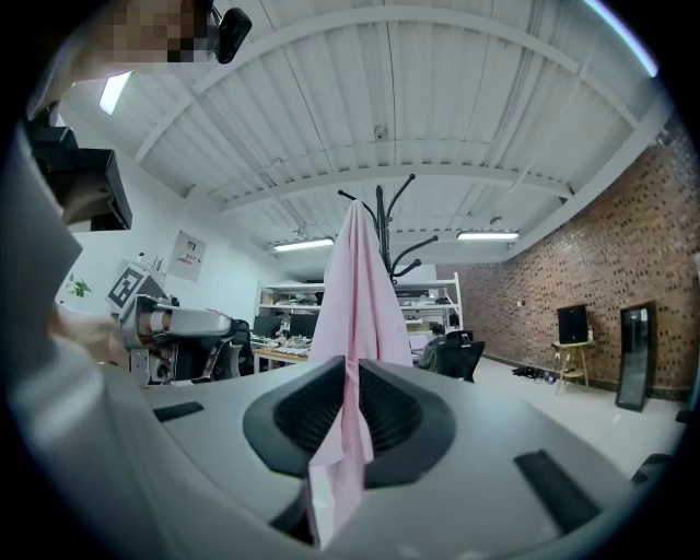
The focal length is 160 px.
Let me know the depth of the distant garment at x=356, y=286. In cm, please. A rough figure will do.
About 31 centimeters
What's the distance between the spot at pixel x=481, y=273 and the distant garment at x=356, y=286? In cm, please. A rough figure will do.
About 516 centimeters
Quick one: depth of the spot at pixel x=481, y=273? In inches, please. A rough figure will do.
About 156 inches
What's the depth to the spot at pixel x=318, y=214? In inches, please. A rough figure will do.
About 103 inches
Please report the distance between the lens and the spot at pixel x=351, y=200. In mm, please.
About 2272 millimeters
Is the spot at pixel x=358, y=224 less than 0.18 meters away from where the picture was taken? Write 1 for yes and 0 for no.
0
